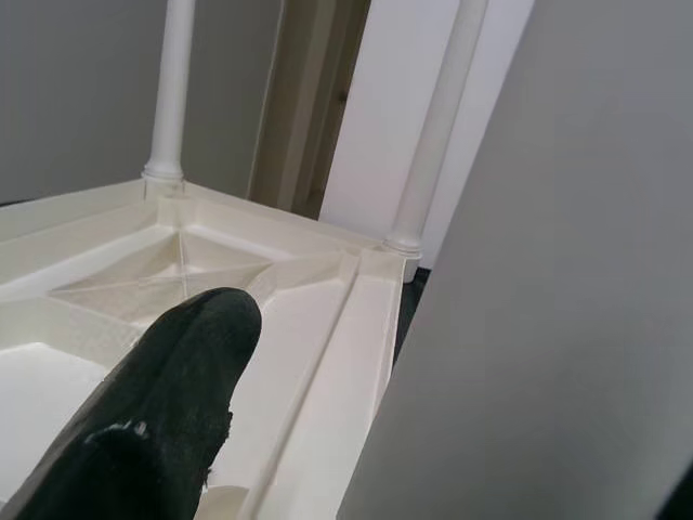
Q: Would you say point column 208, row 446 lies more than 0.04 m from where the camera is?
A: yes
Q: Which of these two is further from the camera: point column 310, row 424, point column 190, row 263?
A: point column 190, row 263
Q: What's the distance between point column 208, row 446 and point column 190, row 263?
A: approximately 0.385 m
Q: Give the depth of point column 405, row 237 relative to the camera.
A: approximately 0.520 m
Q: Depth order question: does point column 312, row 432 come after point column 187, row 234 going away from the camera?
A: no
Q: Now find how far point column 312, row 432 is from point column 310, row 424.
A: approximately 0.008 m
